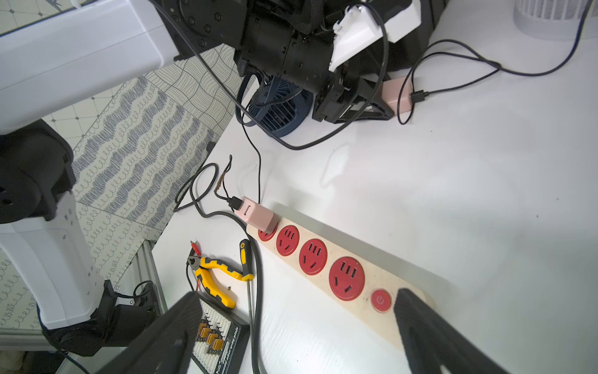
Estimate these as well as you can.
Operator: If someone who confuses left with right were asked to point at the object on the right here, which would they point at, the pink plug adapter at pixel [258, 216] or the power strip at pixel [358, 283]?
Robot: The pink plug adapter
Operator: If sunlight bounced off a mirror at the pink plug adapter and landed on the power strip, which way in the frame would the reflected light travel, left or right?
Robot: Right
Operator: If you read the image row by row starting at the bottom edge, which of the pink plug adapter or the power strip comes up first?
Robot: The power strip
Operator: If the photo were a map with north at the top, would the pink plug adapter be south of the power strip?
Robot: No
